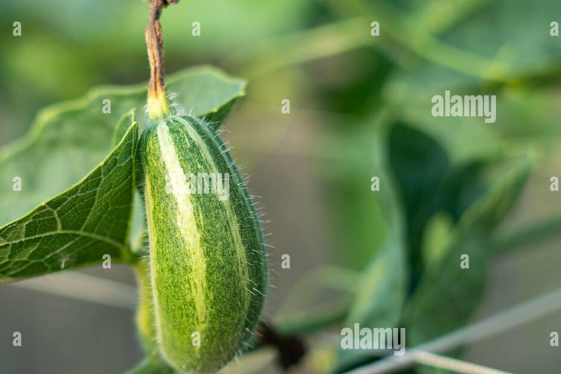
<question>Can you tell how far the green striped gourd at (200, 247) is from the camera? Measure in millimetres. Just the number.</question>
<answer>201</answer>
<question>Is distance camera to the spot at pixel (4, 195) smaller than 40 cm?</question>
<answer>yes</answer>
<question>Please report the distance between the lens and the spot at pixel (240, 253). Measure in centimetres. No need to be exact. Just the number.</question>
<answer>20</answer>
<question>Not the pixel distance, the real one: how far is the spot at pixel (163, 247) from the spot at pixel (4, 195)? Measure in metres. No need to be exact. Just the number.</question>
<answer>0.07</answer>
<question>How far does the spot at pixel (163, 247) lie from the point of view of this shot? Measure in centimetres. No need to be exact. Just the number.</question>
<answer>21</answer>
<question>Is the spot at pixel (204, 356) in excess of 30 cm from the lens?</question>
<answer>no</answer>
